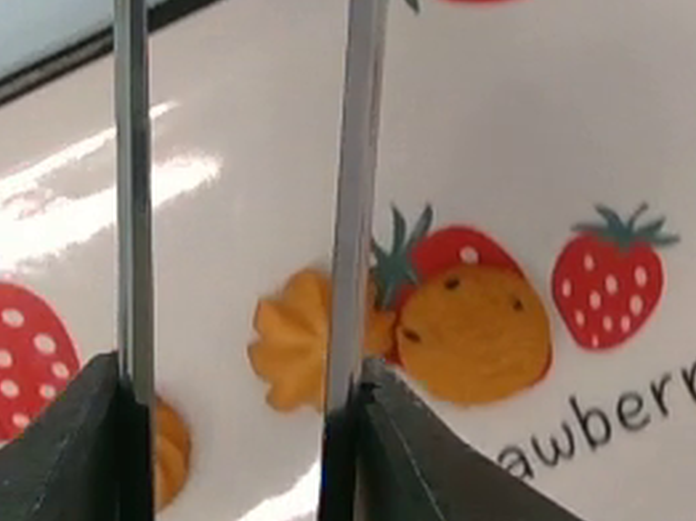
> How far does the surface at 630,49 sit from the surface at 67,474 (mm)? Tell me briefly.
Estimated: 246 mm.
> At what distance from the camera does the surface at 128,471 appear (mm)? Tell me briefly.
Estimated at 132 mm.
> the depth at the surface at 636,495 (mm)? Tell me briefly.
Depth: 314 mm.
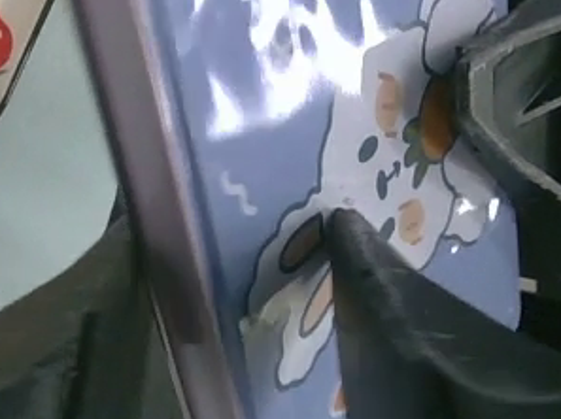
> How far does the surface at 280,372 sit from the surface at 72,112 (mm)? Tell me briefly.
Estimated: 350 mm.
> At what distance from the camera does the surface at 29,65 appear (mm)? Tell me briefly.
Estimated at 435 mm.
> the depth at the surface at 280,372 (mm)? Tell me briefly.
Depth: 150 mm.
